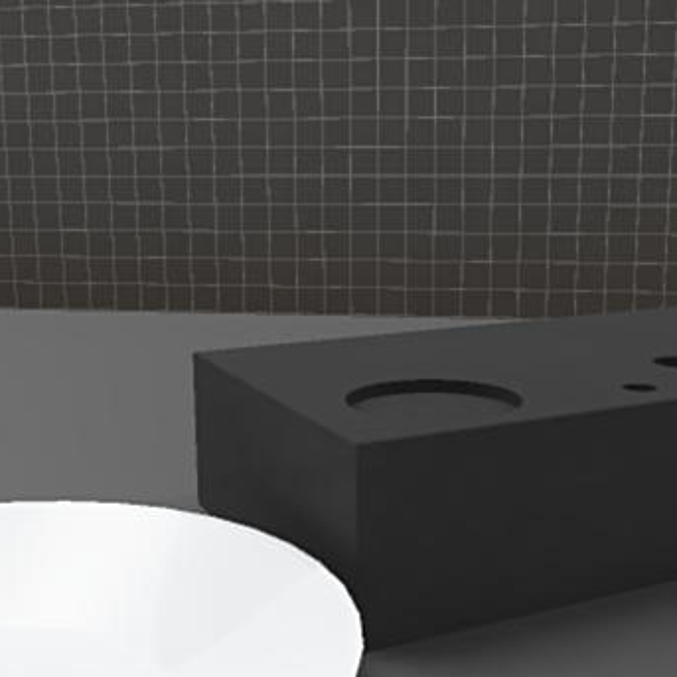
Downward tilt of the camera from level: 11°
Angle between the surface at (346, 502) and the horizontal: 90°
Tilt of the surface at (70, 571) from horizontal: 32°
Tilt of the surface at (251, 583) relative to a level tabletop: 32°
